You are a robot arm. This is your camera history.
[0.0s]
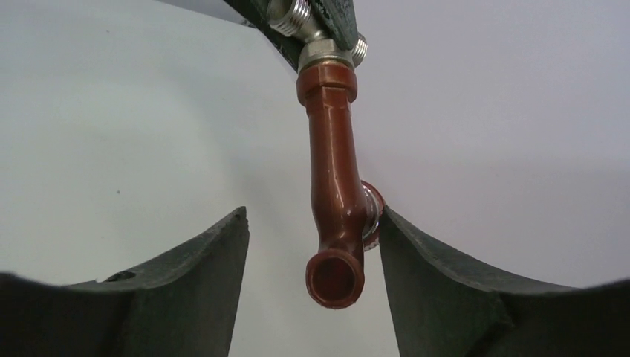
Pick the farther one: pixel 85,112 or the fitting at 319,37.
pixel 85,112
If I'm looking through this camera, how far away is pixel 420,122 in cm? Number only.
66
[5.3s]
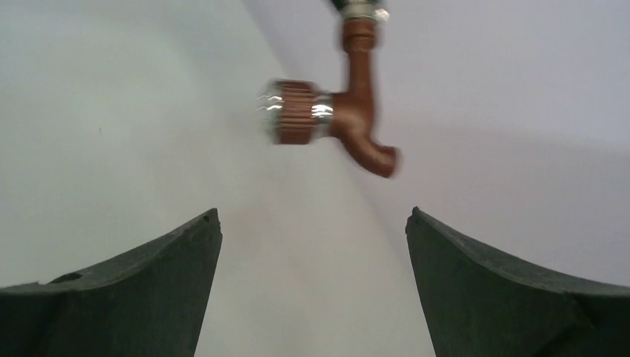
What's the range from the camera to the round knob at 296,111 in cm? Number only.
17
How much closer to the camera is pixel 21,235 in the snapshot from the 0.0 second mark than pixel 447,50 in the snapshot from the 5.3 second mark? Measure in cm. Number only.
37
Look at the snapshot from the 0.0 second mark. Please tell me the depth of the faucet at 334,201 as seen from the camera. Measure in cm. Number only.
12
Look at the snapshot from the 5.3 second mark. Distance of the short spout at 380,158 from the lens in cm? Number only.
18
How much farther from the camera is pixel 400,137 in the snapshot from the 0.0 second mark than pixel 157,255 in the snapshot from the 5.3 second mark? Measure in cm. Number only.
59
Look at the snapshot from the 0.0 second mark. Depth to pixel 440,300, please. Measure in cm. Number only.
8
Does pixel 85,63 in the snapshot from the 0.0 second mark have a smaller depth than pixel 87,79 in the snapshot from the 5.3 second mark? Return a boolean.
false
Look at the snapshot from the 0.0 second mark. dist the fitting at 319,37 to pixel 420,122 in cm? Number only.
56
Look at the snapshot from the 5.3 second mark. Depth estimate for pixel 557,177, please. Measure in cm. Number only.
62
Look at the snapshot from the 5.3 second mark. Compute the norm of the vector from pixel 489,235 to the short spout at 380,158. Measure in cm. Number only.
64
